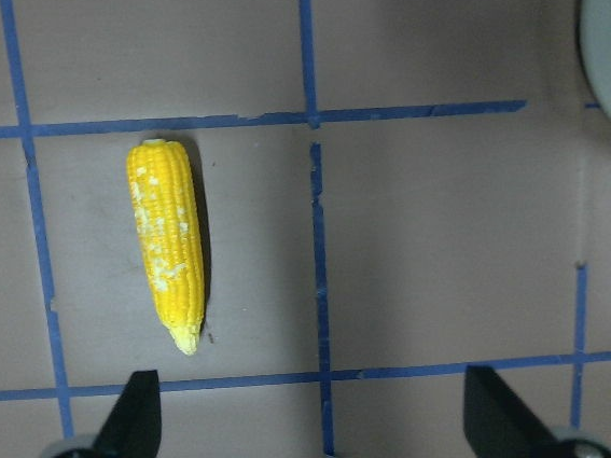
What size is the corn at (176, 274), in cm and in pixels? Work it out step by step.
True span ≈ 18.3 cm
Edge pixels: (152, 140), (190, 353)
Apparent span = √((190 - 152)² + (353 - 140)²) = 216 px
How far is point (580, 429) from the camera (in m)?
0.449
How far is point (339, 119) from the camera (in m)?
0.399
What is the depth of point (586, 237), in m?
0.415
